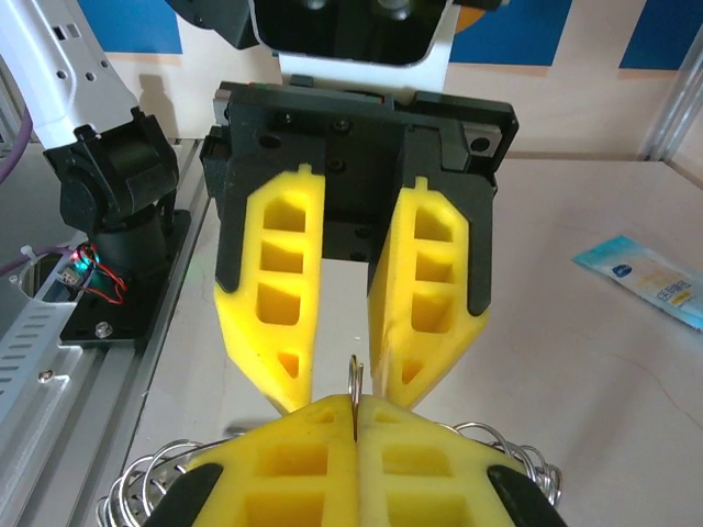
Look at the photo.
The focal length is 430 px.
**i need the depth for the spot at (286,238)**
4.4 inches

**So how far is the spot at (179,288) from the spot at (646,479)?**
16.0 inches

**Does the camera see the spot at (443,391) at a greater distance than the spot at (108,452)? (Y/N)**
Y

